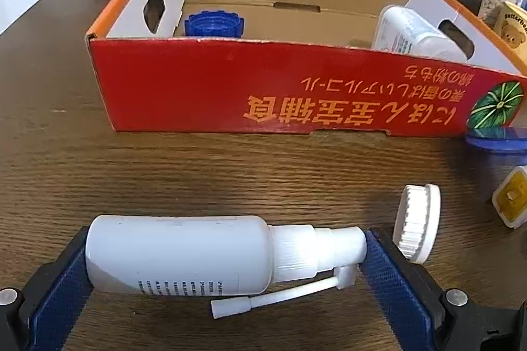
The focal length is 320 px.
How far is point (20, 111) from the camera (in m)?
0.218
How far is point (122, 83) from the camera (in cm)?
17.5
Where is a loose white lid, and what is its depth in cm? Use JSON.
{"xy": [417, 225], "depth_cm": 12.5}
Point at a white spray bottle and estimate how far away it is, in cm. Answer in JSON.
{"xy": [181, 261], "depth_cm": 9.1}
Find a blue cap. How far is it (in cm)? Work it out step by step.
Location: (215, 23)
Endpoints: (184, 22), (244, 24)
Size in the image = √((244 − 184)² + (24 − 22)²) = 60 px
True size ≈ 5.4 cm
Depth = focal length × true size / size in the image = 320 × 5.4 / 60 = 28.8 cm
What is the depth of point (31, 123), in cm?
20.9
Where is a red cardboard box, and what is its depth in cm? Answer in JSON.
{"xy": [286, 99], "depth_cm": 18.4}
